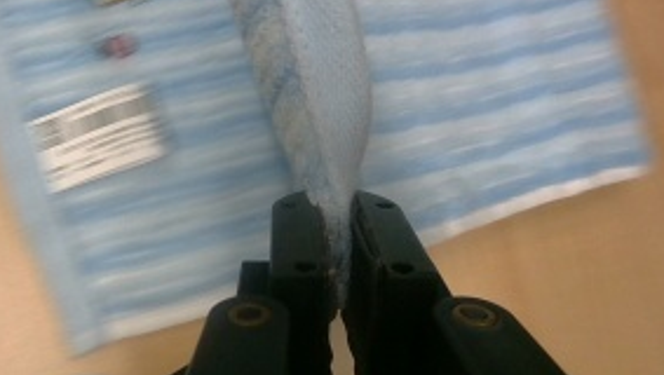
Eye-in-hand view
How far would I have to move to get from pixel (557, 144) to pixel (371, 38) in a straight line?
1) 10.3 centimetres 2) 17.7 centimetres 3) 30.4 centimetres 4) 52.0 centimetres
1) 10.3 centimetres
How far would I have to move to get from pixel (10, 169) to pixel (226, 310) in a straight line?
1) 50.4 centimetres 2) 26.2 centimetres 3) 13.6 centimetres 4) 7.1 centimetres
3) 13.6 centimetres
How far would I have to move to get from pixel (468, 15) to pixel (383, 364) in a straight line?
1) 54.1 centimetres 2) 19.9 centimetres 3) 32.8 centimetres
2) 19.9 centimetres
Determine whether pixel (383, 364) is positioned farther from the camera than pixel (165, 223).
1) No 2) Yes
1) No
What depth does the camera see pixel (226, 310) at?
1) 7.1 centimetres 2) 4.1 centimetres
1) 7.1 centimetres
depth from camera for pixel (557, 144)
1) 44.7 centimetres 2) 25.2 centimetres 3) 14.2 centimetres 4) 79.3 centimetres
2) 25.2 centimetres
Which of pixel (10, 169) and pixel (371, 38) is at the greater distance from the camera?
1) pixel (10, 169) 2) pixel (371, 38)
2) pixel (371, 38)
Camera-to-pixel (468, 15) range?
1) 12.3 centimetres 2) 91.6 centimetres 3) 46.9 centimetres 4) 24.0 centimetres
4) 24.0 centimetres
